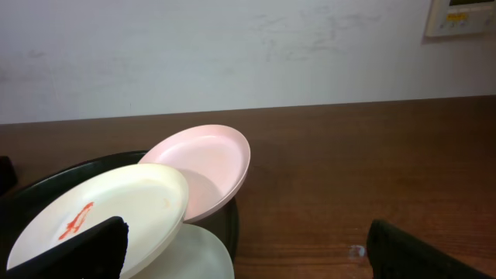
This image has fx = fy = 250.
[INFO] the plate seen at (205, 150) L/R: Left
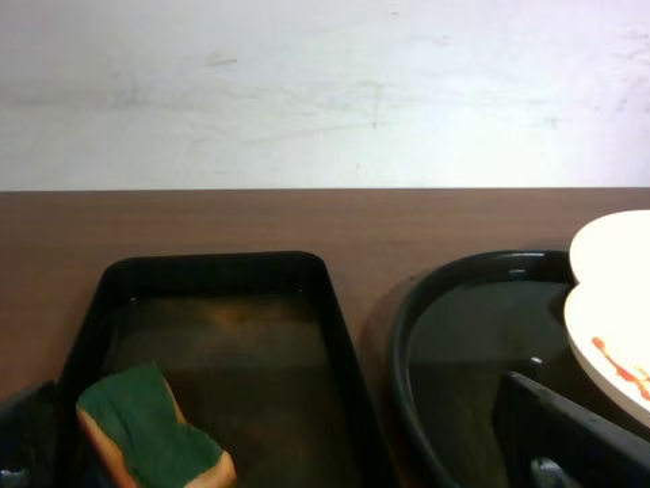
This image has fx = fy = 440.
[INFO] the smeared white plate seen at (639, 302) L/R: Right
